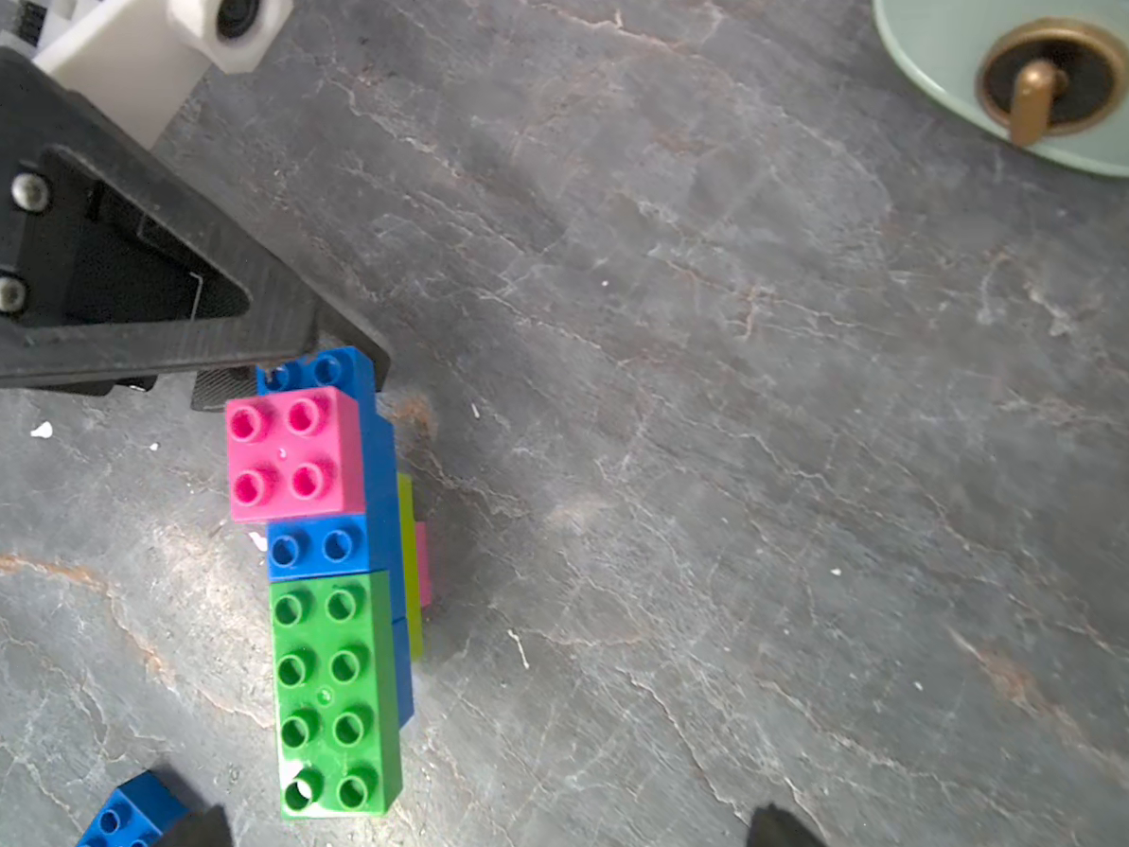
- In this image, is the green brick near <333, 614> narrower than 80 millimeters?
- Yep.
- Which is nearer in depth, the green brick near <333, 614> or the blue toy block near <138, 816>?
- The green brick.
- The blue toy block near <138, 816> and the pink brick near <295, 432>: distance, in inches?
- 7.1 inches.
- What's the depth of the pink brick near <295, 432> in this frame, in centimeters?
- 16.5 centimeters.
